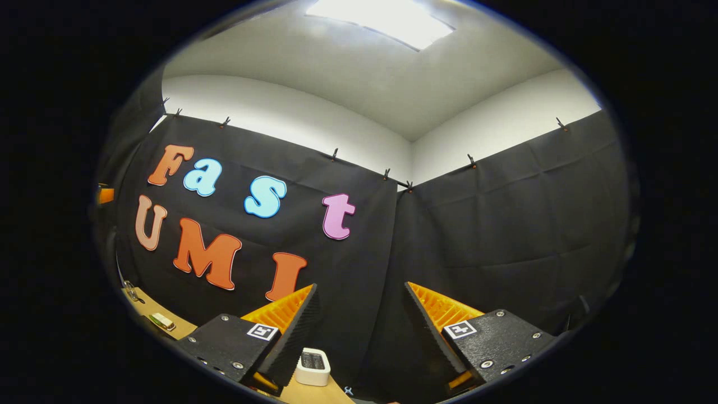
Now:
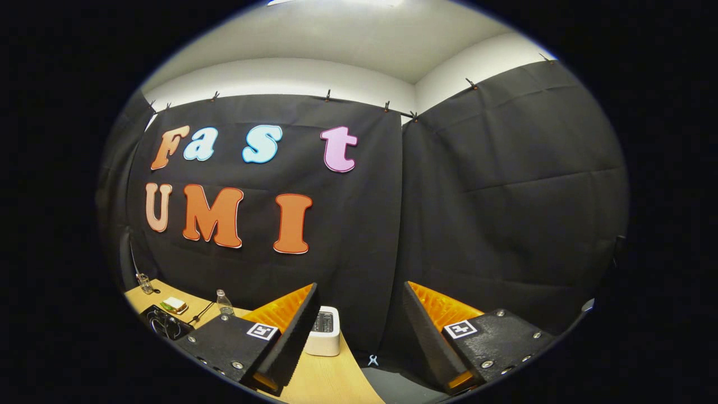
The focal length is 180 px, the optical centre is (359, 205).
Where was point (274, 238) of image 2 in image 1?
[267, 288]
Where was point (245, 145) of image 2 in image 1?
[249, 193]
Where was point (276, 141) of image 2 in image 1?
[279, 198]
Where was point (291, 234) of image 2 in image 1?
[284, 287]
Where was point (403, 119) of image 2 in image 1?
[398, 187]
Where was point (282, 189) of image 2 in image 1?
[280, 247]
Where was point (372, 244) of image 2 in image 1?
[356, 304]
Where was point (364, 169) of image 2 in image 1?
[357, 236]
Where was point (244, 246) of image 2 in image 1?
[237, 289]
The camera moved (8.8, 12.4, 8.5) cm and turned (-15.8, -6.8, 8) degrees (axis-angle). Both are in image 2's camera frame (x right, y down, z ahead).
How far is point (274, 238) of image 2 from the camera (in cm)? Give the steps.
In image 1: (267, 288)
Lens distortion: too large to triangulate
Depth by eye ≈ 71.0 cm
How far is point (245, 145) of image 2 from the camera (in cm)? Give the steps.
In image 1: (249, 193)
Lens distortion: too large to triangulate
Depth by eye ≈ 71.4 cm
